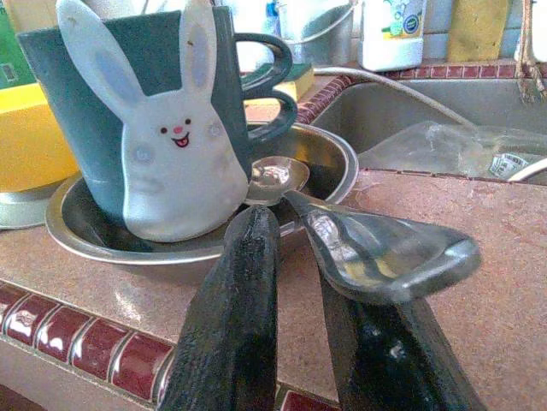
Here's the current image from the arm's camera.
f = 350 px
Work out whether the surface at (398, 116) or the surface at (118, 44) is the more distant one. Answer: The surface at (398, 116)
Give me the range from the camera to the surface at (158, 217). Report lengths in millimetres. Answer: ~144 mm
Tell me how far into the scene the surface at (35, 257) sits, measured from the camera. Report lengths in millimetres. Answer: ~172 mm
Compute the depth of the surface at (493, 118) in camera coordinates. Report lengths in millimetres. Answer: ~449 mm
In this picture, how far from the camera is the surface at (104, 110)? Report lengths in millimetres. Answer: ~119 mm
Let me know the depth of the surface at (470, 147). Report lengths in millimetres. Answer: ~424 mm
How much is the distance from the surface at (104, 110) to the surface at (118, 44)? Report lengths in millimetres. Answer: ~23 mm
